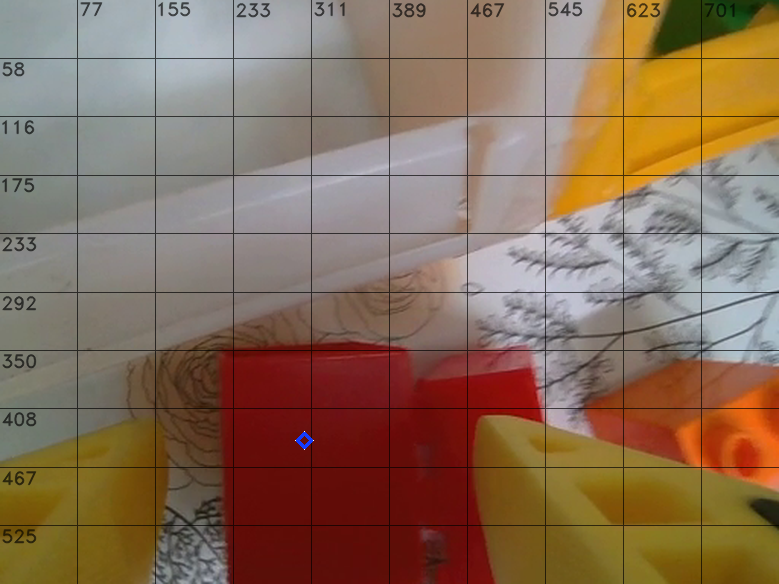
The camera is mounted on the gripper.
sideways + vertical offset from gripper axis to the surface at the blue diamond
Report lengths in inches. 0.1 inches to the left / 0.0 inches up
